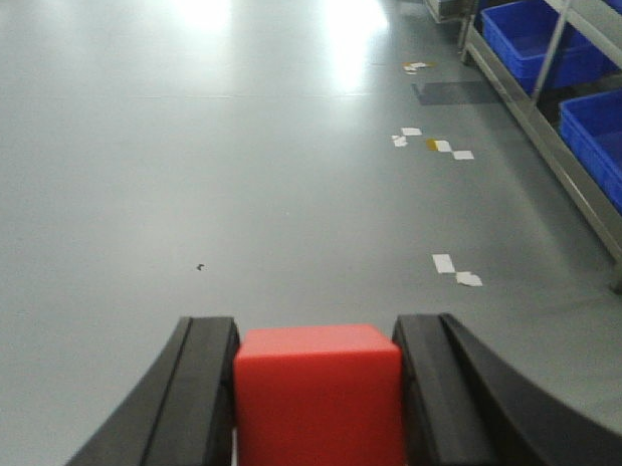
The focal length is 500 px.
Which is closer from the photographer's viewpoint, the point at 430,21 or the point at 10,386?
the point at 10,386

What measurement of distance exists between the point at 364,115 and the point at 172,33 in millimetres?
1128

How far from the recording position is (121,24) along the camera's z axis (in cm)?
245.6

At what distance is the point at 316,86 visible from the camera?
2.078 metres

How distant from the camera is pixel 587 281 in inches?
54.51

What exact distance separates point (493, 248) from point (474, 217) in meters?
0.133

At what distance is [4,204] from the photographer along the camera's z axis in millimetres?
1559

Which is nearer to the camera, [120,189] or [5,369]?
[5,369]

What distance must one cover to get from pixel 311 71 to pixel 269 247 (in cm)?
104.5

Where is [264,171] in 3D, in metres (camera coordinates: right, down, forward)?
(-0.159, -0.215, 1.693)

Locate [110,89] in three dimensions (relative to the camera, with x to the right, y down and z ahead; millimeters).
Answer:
(-829, -593, 2032)

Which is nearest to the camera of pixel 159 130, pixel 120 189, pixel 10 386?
pixel 10 386

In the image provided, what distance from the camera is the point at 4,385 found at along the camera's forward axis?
1163 millimetres

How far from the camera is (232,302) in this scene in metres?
1.324

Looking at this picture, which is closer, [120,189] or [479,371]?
[479,371]

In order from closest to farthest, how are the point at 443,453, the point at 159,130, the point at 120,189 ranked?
the point at 443,453, the point at 120,189, the point at 159,130

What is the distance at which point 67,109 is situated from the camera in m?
1.923

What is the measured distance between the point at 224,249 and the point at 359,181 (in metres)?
0.520

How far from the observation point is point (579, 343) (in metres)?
1.252

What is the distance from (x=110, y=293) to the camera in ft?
4.389

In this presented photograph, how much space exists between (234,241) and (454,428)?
1405mm

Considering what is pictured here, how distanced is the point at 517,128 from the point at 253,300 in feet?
4.090

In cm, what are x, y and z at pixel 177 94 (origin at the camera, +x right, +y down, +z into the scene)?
(-54.9, -57.0, 201.8)
